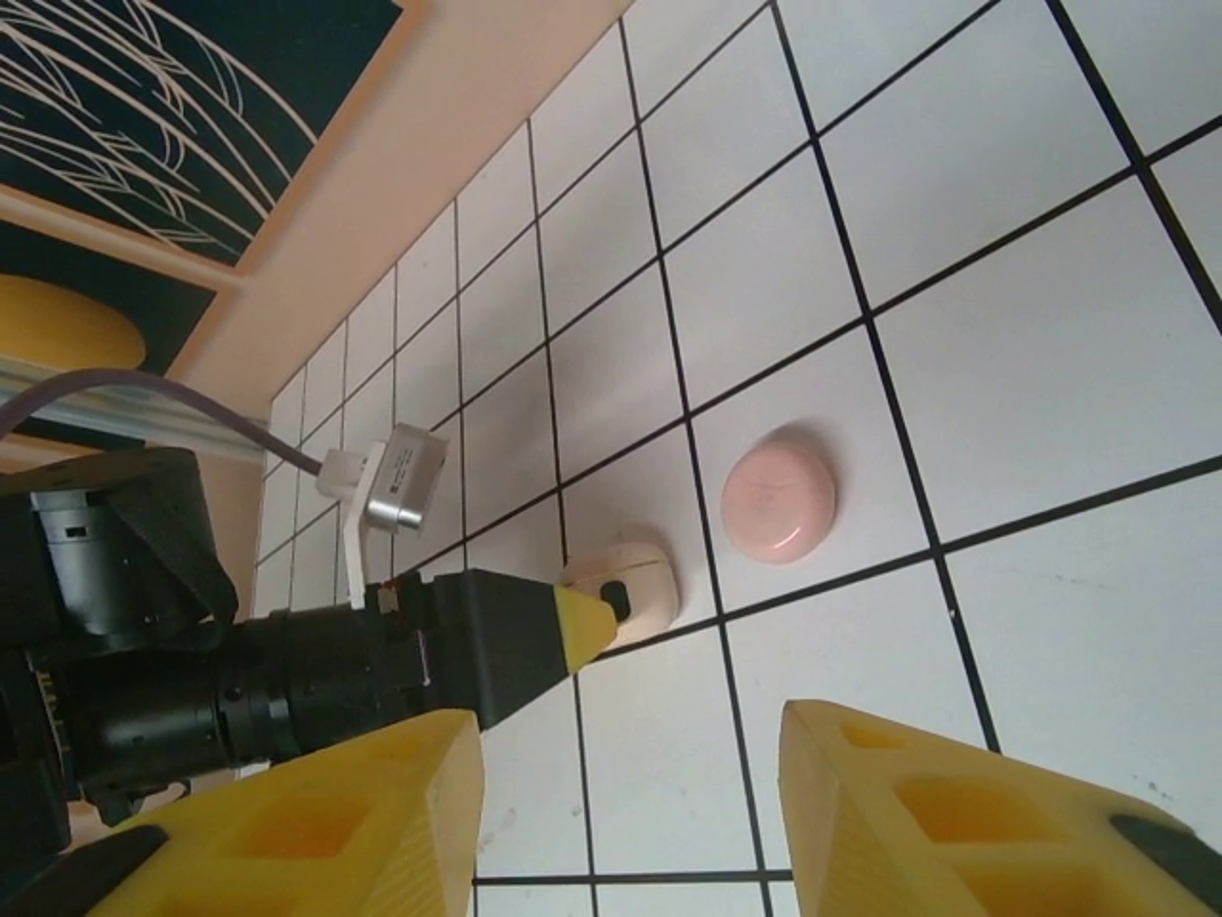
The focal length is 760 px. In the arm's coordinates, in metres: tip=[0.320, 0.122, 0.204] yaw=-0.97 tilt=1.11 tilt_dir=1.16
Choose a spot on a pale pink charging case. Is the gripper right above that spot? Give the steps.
Pale pink charging case: at (778, 495)
Spot straight below the gripper: (1123, 757)
Gap right in the image ≈ -0.089 m
Gap up in the image ≈ 0.100 m
Image right, in the arm's axes = (cos(yaw), sin(yaw)) = (cos(-0.97), sin(-0.97)) = (0.565, -0.825)
Image up, in the arm's axes = (-sin(yaw), cos(yaw)) = (0.825, 0.565)
Move = gap right * image right + gap up * image up = -0.089 * (0.565, -0.825) + 0.100 * (0.825, 0.565) = (0.032, 0.130) m
New position = tip + move = (0.320, 0.122) + (0.032, 0.130) = (0.352, 0.252) m
Distance to move = sqrt(0.032^2 + 0.130^2) = 0.134 m
Lined up (within 0.02 m)? 0.134 >= 0.02, so no
